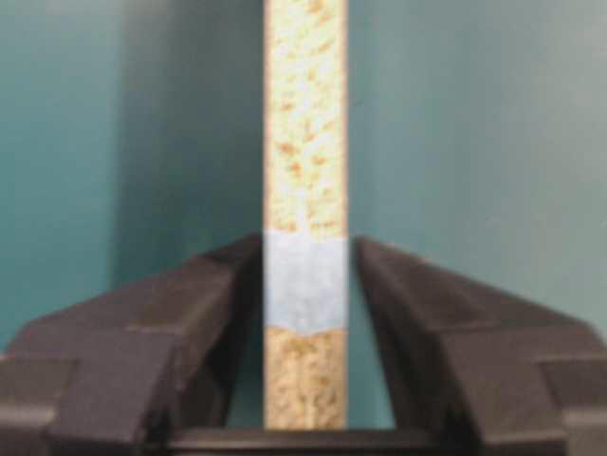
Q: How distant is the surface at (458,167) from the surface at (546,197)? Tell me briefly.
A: About 2.5 centimeters, straight-line.
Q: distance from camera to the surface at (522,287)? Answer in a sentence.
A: It's roughly 16.7 centimeters from the lens.
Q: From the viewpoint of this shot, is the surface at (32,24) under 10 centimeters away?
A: nope
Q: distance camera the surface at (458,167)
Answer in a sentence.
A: That's 16.7 centimeters.
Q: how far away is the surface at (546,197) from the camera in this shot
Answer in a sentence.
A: It's about 16.5 centimeters away.
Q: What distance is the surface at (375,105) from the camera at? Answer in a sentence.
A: It's roughly 16.8 centimeters from the lens.
